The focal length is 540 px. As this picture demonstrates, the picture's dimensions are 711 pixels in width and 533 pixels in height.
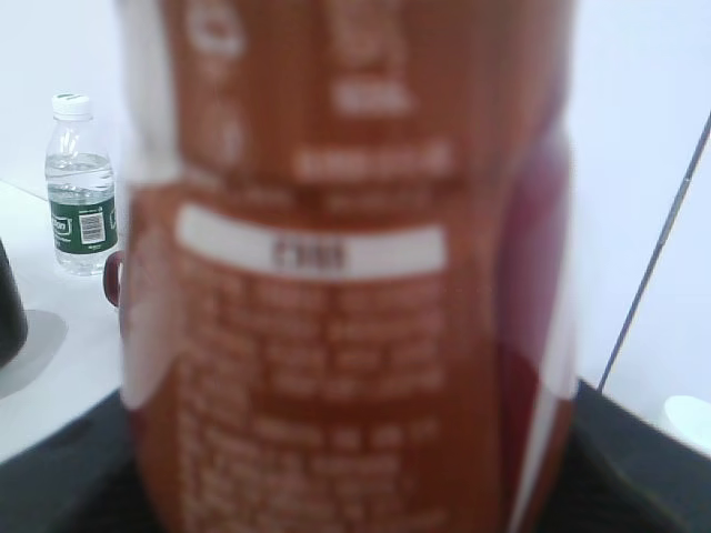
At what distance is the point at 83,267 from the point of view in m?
0.492

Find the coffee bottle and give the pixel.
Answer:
(346, 279)

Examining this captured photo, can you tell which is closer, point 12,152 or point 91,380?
point 91,380

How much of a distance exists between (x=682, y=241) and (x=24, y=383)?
0.475m

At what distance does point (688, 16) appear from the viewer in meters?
0.353

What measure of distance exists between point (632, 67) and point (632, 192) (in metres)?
0.088

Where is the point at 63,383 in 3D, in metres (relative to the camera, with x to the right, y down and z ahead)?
(-0.206, 0.096, 0.385)

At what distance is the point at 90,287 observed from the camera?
48.4 centimetres

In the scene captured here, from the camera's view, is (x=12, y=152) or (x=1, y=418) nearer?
(x=1, y=418)

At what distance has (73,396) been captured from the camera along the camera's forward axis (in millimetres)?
374

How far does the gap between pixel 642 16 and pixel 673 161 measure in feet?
0.330

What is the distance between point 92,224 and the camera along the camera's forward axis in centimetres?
47.9

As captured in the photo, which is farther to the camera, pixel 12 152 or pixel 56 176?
pixel 12 152

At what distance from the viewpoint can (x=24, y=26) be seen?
55.6 cm

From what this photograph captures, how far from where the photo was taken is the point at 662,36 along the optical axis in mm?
364

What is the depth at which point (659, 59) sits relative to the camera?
1.211ft

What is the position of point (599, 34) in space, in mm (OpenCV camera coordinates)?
(168, -147, 383)

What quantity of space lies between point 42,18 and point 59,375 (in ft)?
1.187
